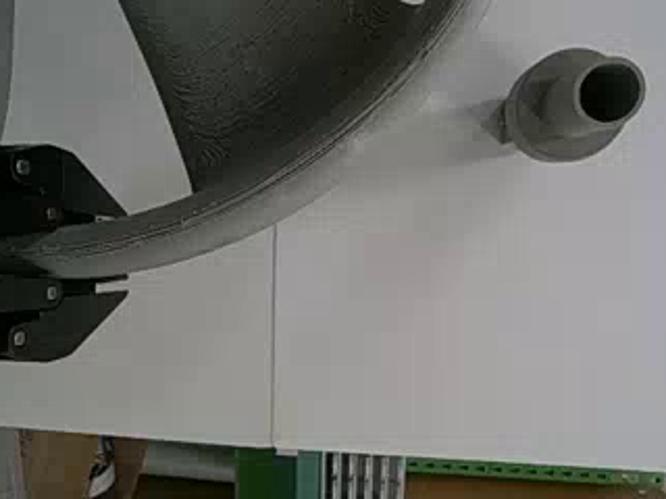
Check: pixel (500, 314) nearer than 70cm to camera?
Yes.
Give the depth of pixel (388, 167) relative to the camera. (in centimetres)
Approximately 37.3cm.
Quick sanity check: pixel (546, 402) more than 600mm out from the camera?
No.
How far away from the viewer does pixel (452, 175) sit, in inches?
Around 14.7in.
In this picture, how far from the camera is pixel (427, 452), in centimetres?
40.7cm from the camera.
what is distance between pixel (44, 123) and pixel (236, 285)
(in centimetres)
approx 21.7cm
